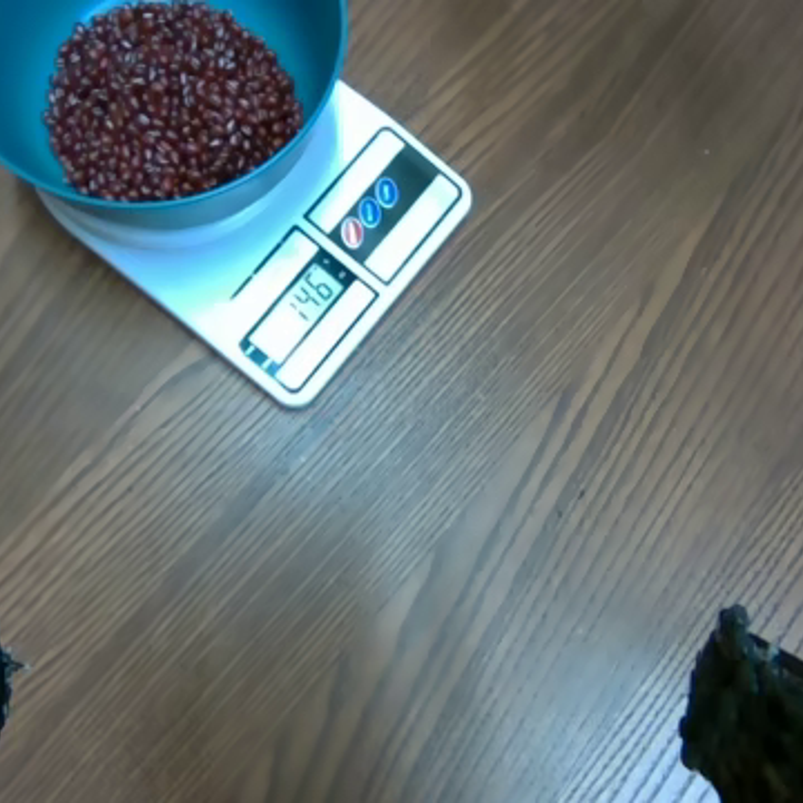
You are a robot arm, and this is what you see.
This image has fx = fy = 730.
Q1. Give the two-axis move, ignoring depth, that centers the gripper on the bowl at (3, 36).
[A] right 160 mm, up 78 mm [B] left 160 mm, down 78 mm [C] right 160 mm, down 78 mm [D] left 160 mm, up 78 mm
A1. D

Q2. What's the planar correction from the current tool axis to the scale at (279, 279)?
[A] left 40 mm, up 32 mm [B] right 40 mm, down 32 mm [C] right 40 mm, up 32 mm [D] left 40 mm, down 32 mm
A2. D

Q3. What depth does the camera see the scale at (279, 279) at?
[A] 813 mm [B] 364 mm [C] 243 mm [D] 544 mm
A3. B

